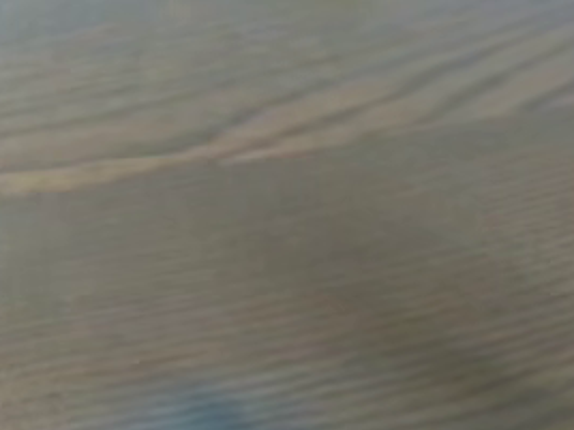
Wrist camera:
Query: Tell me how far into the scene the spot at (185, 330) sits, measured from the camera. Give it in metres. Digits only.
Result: 0.253
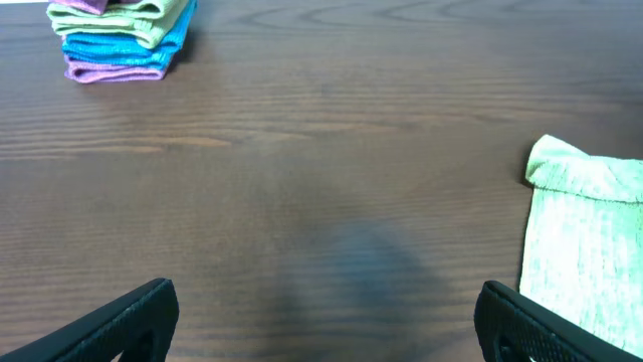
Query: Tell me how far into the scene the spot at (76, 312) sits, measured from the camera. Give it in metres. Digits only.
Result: 0.202
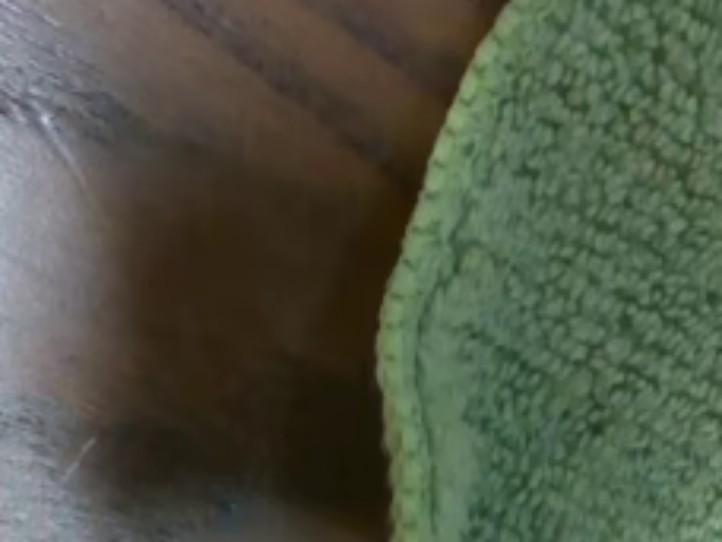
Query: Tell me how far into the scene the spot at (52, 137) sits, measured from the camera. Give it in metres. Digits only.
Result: 0.089
